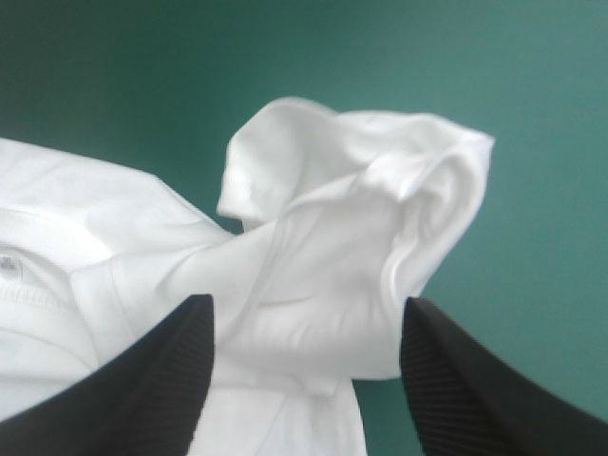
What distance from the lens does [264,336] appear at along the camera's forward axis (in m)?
0.21

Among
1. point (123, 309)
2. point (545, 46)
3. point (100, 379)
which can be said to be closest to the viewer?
point (100, 379)

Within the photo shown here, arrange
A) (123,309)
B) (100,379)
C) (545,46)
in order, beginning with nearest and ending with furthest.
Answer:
(100,379), (123,309), (545,46)

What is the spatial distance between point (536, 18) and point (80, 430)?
1.036ft

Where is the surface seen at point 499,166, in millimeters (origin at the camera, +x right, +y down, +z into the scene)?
(111, -22, 266)

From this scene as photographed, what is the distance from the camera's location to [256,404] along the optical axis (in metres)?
0.23

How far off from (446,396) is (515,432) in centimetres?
2.6

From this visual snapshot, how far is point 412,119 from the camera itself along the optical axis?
0.881 feet

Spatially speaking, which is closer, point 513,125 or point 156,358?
point 156,358

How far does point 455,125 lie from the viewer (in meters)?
0.27

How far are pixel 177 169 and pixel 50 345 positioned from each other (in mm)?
116

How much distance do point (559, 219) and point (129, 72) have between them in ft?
0.89

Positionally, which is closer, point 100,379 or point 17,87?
point 100,379

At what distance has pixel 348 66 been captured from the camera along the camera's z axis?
0.957ft

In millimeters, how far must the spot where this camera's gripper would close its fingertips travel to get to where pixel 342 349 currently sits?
95

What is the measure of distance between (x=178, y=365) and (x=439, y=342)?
0.05 meters

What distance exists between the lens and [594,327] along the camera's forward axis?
240mm

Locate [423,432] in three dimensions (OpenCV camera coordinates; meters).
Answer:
(0.027, 0.050, 0.105)

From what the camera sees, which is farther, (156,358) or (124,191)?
(124,191)

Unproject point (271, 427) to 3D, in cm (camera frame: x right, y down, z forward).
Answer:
(-1.5, 10.7, 23.0)

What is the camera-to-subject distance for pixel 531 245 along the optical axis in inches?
9.98

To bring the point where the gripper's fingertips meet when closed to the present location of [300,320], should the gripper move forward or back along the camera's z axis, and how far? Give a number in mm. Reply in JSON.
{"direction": "forward", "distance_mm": 93}

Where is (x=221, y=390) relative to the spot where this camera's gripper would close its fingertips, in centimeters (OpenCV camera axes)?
(-4.1, 5.8, 10.8)

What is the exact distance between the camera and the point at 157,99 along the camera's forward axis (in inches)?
11.77

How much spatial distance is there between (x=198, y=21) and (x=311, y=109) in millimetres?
110

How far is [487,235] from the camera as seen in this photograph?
0.844ft

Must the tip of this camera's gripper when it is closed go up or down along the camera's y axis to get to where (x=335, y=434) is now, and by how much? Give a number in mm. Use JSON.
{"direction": "down", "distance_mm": 81}
